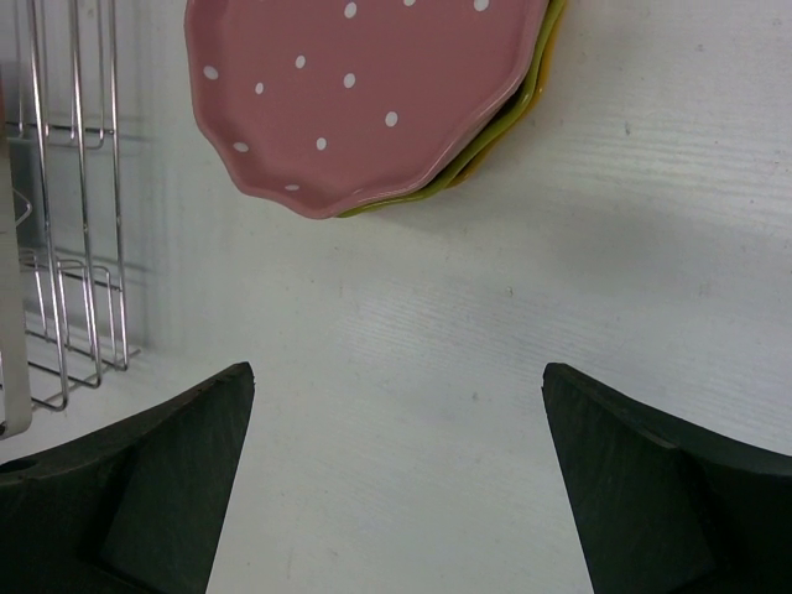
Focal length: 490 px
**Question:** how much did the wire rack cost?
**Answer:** can't tell from a photo

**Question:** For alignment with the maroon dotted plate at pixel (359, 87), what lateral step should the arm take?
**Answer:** 1.6 centimeters to the left

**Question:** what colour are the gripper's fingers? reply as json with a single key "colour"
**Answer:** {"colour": "black"}

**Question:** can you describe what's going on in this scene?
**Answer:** a stack of wavy-edged plates sits on a whitish surface, with a pink one with white dots on top and green and yellow edges peeking out below. there's a metal wire rack on the left, partly out of frame. two gripper fingers poke in from the bottom corners with nothing between them.

